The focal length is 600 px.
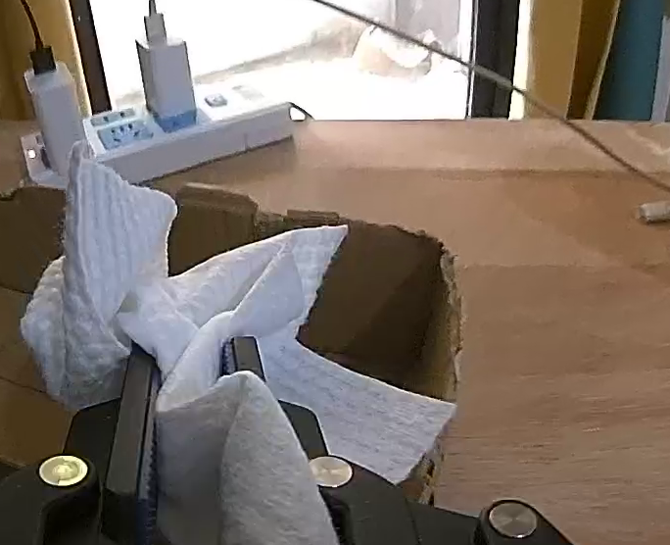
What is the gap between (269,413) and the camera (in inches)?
3.53

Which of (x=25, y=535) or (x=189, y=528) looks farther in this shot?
(x=189, y=528)

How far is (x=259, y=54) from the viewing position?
78.30 inches

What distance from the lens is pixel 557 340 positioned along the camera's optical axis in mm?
276

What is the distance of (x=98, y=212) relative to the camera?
117 millimetres

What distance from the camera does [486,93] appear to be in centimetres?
126.0

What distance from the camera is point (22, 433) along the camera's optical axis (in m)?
0.225

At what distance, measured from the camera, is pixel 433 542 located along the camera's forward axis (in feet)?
0.253

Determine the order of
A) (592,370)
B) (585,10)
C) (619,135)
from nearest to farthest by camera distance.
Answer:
1. (592,370)
2. (619,135)
3. (585,10)

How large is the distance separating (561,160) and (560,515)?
26.2 centimetres

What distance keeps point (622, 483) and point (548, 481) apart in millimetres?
33

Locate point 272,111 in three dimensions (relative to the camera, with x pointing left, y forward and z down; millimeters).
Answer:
(42, 410, -112)

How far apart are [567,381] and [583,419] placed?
21mm

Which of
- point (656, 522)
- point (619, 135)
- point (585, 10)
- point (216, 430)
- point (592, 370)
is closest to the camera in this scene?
point (216, 430)

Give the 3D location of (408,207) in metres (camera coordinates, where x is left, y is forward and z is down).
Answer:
(-0.045, 0.361, -0.038)

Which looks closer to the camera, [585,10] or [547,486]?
[547,486]

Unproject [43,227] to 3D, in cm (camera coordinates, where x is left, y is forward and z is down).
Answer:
(13.5, 25.8, -1.9)

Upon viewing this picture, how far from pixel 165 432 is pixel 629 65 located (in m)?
1.069

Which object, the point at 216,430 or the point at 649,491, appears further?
the point at 649,491

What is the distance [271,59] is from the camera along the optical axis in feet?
6.605

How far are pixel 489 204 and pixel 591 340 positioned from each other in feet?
0.385

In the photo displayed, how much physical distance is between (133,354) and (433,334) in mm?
134

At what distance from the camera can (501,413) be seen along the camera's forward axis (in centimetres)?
24.7
